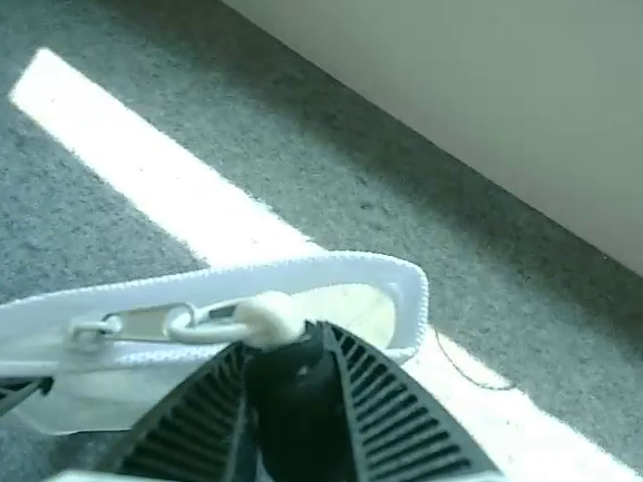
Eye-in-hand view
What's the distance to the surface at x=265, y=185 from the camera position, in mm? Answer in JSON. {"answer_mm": 434}
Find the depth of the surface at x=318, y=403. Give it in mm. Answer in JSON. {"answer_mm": 106}
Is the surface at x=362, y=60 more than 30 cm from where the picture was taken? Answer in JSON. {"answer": true}
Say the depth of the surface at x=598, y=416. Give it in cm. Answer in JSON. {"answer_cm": 37.7}
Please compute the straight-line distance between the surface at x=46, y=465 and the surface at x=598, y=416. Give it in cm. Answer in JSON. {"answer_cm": 37.2}
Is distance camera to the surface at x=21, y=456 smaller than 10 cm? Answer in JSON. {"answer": false}
